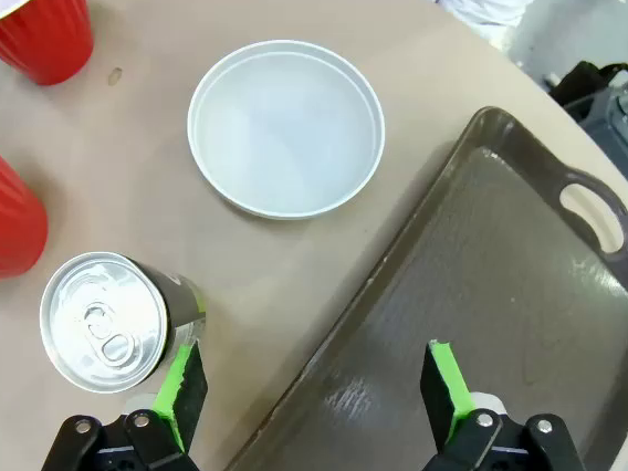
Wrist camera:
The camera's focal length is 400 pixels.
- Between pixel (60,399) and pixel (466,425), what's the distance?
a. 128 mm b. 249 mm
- b
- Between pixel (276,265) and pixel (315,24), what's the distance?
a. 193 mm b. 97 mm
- a
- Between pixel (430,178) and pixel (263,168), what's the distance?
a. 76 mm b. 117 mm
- b
